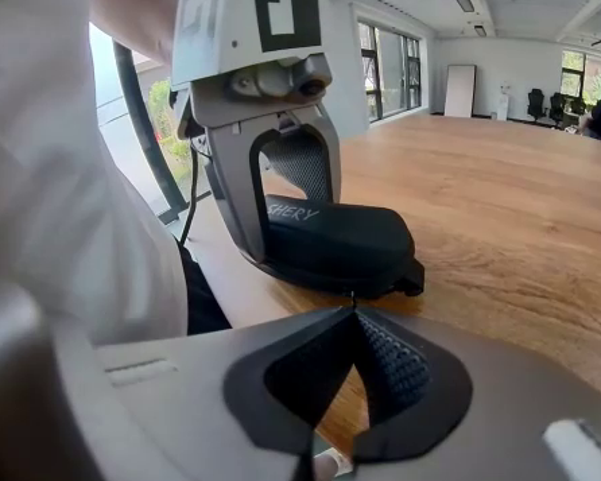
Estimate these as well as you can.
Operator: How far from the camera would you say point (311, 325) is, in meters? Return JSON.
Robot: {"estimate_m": 0.090}
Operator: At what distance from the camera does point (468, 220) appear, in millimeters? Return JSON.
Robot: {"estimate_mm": 189}
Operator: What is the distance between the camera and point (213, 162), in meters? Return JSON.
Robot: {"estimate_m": 0.122}
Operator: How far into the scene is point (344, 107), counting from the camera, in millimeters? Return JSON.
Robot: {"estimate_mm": 2708}
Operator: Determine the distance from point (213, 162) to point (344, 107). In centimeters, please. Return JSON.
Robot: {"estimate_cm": 334.5}
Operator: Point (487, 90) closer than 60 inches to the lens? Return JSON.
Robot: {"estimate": false}
